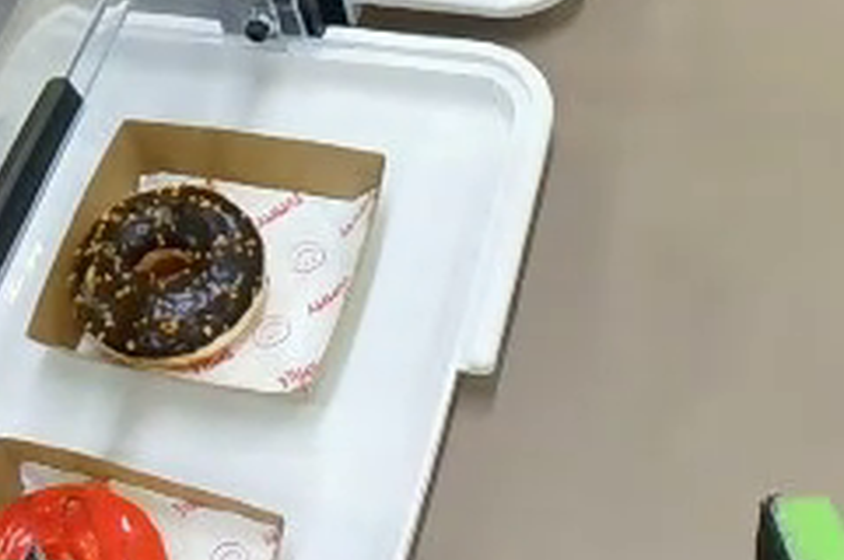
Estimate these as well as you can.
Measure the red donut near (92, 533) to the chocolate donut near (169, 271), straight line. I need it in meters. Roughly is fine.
I get 0.13 m.

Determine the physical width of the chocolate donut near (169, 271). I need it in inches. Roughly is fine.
I'd put it at 4 in.

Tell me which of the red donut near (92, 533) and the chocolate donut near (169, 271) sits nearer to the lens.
The closer one is the red donut.

